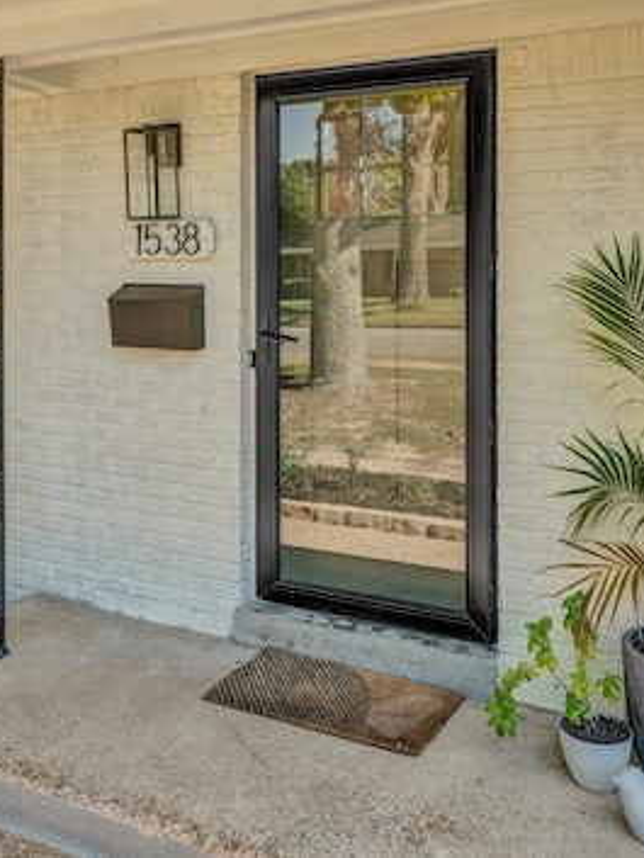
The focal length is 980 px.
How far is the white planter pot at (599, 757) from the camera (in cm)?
283.2
